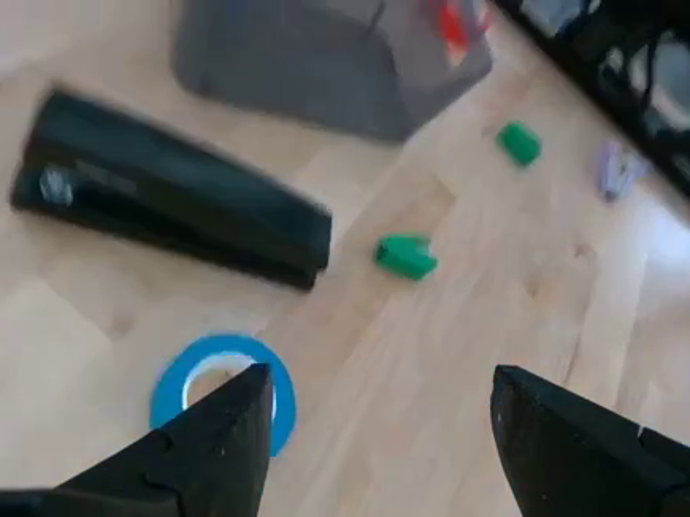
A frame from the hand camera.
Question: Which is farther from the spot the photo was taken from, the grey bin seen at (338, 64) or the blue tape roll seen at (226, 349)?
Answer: The grey bin

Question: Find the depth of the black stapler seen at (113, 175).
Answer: 21.6 cm

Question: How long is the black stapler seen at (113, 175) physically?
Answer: 14.0 cm

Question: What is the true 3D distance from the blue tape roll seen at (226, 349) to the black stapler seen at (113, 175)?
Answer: 8.9 cm

